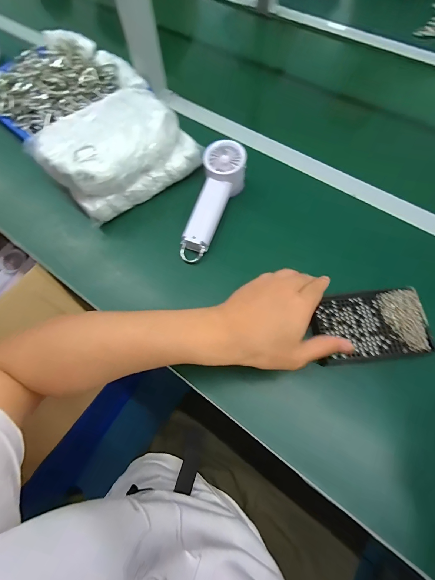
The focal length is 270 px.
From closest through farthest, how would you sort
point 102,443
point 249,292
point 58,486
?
point 249,292 → point 58,486 → point 102,443

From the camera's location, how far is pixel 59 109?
53.3 centimetres

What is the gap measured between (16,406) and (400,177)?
130.2 cm

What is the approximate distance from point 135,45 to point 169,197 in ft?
0.941

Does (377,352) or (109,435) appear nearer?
(377,352)

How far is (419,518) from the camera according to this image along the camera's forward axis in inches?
13.71

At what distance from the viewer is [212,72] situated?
104.2cm

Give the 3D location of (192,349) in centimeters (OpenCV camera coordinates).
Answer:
(-2.5, 6.0, 27.6)

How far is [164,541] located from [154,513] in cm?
2.7

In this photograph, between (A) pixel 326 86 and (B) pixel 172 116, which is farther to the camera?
(A) pixel 326 86

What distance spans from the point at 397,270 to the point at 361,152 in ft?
2.783

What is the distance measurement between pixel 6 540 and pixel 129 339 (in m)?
0.164

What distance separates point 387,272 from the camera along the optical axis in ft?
1.627

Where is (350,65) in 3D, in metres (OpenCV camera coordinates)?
(0.460, -0.779, 0.946)

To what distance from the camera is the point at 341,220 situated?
54.6cm

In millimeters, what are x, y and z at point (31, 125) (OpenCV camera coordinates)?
(-355, -315, 521)

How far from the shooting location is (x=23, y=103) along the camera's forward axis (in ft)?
1.729

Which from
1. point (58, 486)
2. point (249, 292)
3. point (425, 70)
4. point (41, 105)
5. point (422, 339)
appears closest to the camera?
point (249, 292)

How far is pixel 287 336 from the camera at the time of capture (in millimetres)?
274

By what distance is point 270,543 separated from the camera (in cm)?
37.6

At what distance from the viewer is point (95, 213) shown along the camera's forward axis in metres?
0.418

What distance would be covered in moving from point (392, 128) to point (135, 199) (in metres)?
1.042

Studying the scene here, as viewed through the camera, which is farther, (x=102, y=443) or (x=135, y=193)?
(x=102, y=443)
